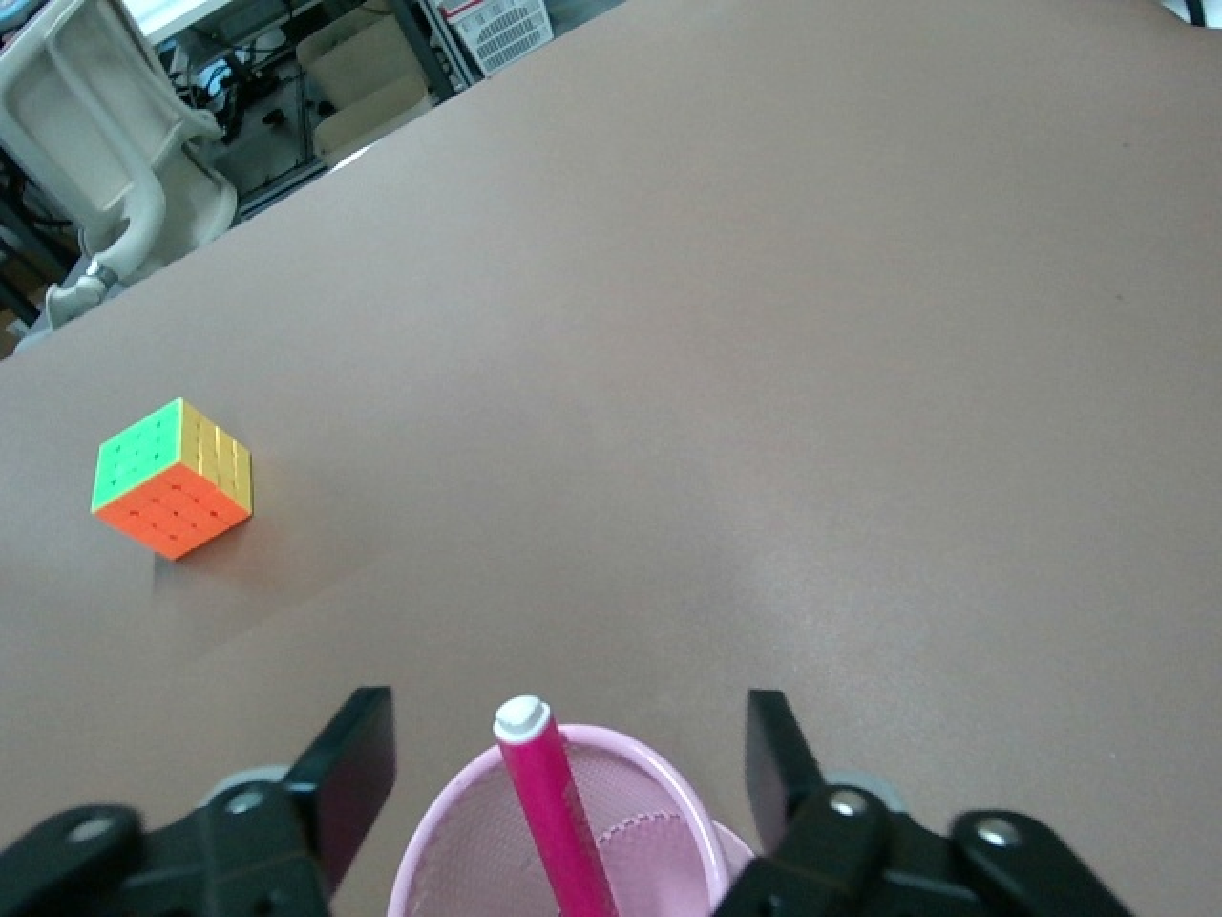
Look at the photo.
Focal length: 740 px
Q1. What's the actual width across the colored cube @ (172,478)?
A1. 8.8 centimeters

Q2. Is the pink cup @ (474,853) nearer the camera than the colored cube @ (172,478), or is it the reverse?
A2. The pink cup

